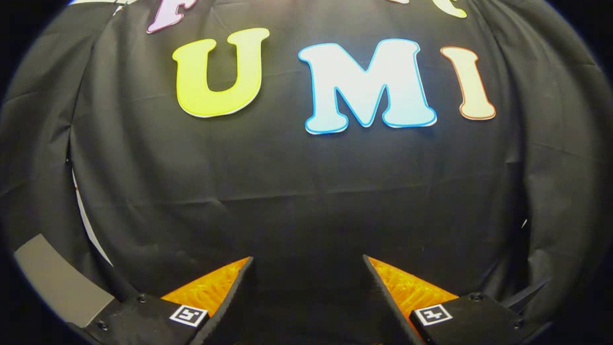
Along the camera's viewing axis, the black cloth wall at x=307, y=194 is 585 mm out.
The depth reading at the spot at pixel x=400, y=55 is 492 mm.
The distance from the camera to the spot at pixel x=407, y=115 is 516 mm.
